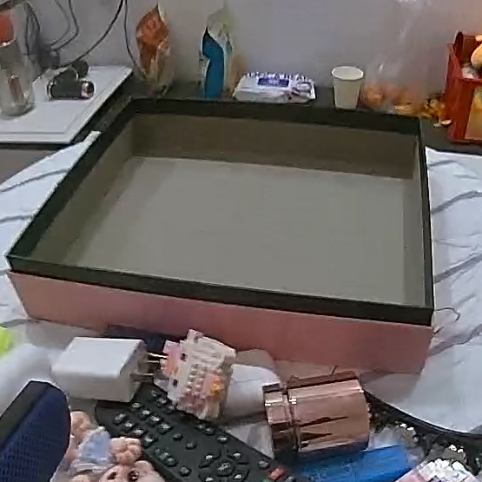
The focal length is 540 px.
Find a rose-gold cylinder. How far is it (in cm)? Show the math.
Location: (314, 415)
Edges: (267, 421), (367, 405)
Size in pixels = √((367 − 267)² + (421 − 405)²) = 101 px
True size ≈ 5.2 cm
Depth = focal length × true size ÷ size in pixels = 540 × 5.2 ÷ 101 = 27.8 cm
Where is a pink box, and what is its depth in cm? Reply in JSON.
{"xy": [214, 315], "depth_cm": 31.8}
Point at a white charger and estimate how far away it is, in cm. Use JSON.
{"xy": [99, 367], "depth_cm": 29.2}
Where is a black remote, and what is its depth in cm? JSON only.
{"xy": [214, 463], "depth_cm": 25.7}
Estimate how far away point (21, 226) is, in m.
0.436
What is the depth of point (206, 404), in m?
0.278
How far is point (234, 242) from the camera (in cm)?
41.7
